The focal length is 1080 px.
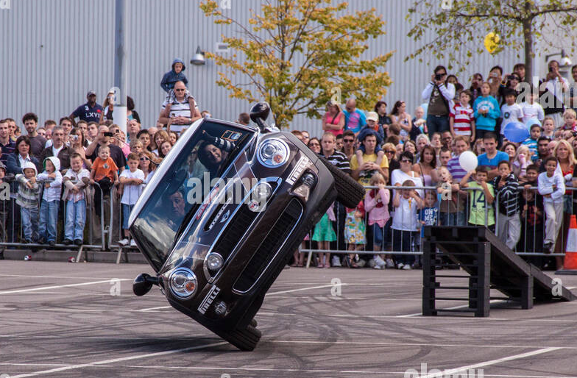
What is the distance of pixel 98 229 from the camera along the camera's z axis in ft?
65.8

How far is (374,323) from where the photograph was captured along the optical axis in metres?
12.0

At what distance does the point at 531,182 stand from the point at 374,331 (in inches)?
331

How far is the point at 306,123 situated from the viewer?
37228mm

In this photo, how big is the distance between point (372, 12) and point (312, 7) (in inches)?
74.6

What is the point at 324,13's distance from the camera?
1337 inches

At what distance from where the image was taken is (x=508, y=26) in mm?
27963

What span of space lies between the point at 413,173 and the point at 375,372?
35.5 feet

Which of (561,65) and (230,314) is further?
(561,65)

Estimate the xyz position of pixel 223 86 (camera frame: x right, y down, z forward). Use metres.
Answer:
(-2.10, -3.31, 34.79)

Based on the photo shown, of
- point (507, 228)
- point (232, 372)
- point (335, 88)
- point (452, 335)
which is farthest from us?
point (335, 88)

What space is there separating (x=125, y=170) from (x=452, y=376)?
12.0 metres

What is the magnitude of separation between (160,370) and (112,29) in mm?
30762

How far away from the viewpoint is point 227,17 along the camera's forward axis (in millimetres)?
37480

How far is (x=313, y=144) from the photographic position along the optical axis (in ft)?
65.2

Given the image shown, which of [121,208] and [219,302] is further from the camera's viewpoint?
[121,208]

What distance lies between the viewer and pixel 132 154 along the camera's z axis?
19807mm

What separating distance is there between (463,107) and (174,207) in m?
13.6

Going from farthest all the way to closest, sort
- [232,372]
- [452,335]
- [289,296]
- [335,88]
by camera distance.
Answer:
[335,88] > [289,296] > [452,335] > [232,372]

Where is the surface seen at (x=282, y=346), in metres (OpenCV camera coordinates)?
(-0.05, 1.52, 10.34)

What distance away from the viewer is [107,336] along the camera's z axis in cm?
1088

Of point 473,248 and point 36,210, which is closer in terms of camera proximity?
point 473,248

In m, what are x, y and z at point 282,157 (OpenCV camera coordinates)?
(-0.06, -0.30, 10.03)
